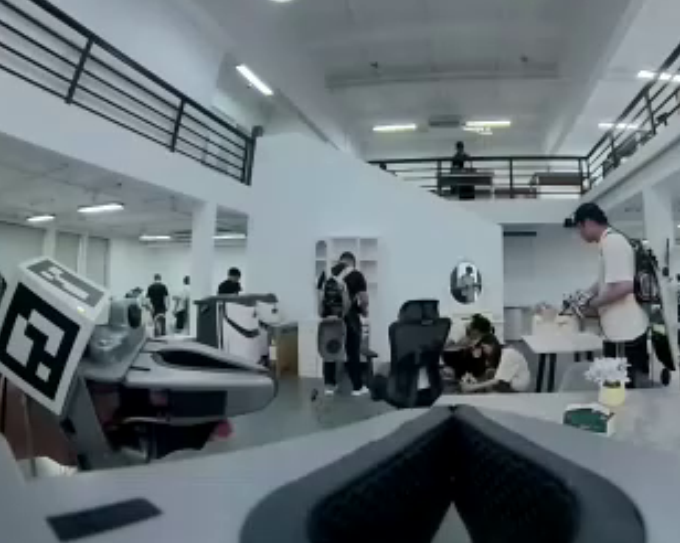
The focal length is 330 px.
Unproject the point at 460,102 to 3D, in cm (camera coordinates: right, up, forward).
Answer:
(280.8, 430.6, 736.6)

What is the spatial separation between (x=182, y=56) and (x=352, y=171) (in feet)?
9.904

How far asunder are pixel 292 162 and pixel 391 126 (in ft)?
15.361

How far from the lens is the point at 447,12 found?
4744 mm

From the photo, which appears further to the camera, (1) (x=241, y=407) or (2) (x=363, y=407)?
(2) (x=363, y=407)

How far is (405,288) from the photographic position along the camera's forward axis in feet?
14.875

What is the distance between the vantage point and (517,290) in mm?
6195

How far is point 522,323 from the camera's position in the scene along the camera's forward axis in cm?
605.7

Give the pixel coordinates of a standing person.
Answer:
(610, 292)

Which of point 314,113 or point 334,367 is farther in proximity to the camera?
point 314,113

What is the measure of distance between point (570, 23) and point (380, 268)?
5.611 m

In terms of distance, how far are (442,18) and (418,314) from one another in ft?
18.568

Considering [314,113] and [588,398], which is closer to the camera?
[588,398]

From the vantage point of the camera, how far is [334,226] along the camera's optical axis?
4.873 metres

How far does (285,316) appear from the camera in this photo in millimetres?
5112

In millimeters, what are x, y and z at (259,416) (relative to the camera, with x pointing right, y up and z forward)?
(-831, -1390, 3289)

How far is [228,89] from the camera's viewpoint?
7.113 meters

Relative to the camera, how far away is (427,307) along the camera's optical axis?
7.813 feet
